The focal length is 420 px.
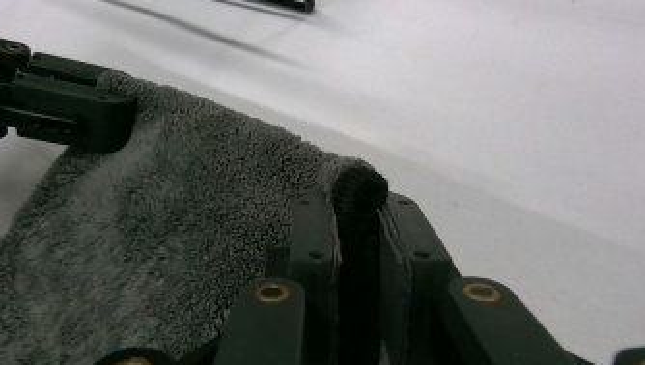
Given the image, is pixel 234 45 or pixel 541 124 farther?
pixel 234 45

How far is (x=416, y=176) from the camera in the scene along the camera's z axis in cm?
13.2

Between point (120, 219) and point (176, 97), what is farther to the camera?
point (176, 97)

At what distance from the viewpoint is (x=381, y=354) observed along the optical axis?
0.093m

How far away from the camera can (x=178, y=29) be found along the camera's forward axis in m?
0.218

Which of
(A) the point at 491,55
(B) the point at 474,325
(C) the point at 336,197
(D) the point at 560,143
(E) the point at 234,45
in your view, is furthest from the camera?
(E) the point at 234,45

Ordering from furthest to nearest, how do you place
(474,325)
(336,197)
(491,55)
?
(491,55)
(336,197)
(474,325)

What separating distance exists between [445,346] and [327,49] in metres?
0.134

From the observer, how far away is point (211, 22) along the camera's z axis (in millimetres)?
211

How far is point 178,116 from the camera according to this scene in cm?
14.4

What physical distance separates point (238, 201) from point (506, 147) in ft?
0.264

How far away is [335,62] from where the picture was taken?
0.167m

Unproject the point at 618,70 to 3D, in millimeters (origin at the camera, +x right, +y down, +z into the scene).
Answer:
(87, -33, 125)

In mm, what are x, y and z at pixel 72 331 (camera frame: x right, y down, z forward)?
(-66, 39, 107)

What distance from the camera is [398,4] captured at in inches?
6.69

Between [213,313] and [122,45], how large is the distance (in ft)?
0.639

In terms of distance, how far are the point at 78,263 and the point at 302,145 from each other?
0.079m

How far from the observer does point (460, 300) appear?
6.6 centimetres

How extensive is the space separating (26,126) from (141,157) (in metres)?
0.049

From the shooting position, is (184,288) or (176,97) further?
(176,97)

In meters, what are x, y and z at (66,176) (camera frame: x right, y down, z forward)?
(-0.098, -0.002, 0.158)

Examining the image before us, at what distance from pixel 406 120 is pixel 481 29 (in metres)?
0.043

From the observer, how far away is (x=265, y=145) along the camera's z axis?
111 mm
